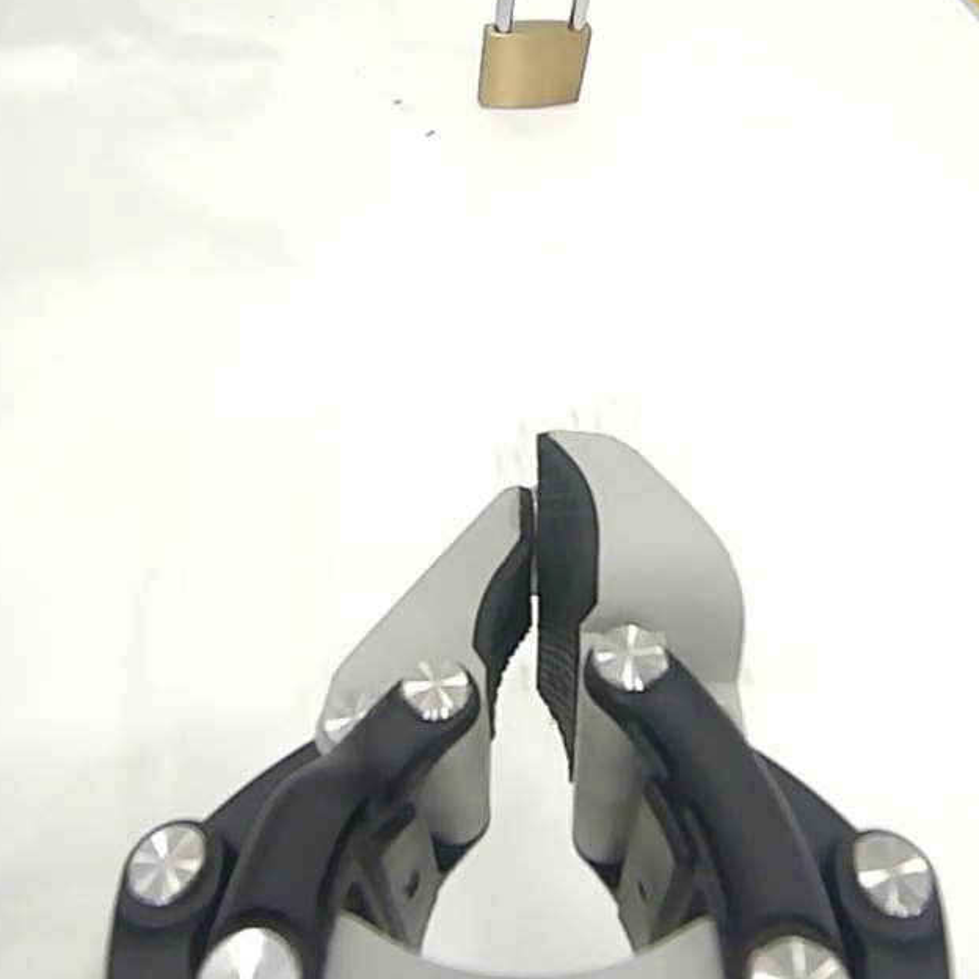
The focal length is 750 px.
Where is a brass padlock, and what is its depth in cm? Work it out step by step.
Position in the image: (535, 60)
Opposite edges: (492, 23), (591, 29)
Apparent size = √((591 − 492)² + (29 − 23)²) = 99 px
Actual size ≈ 4.1 cm
Depth = focal length × actual size / apparent size = 750 × 4.1 / 99 = 31.1 cm
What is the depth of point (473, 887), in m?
0.175
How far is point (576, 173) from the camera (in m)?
0.303
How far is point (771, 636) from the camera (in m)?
0.215
